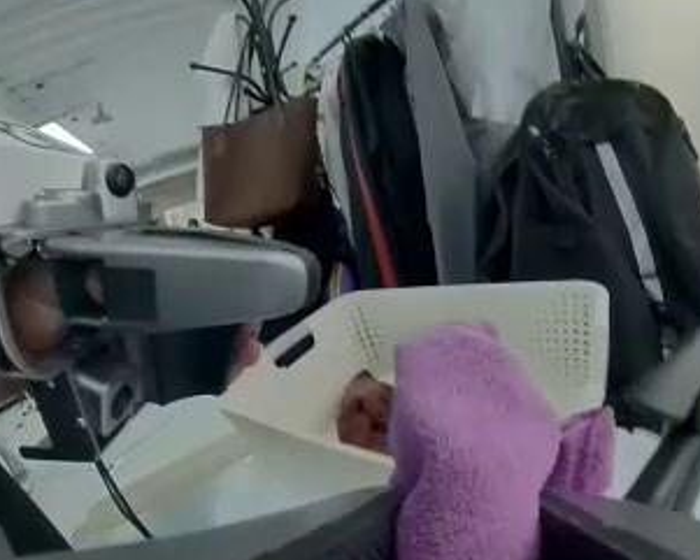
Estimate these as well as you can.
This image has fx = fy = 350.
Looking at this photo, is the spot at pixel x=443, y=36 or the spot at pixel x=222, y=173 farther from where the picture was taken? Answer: spot at pixel x=222, y=173
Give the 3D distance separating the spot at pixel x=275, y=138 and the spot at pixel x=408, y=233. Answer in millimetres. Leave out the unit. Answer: 400
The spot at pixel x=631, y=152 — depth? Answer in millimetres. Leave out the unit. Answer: 392
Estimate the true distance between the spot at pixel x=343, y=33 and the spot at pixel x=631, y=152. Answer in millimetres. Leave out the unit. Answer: 923
